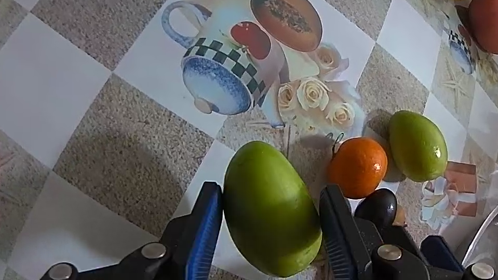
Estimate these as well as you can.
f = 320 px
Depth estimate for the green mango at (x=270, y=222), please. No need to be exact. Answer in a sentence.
It's roughly 109 mm from the lens.

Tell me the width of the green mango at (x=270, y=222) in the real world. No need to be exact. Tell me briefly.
Around 34 mm, I'd say.

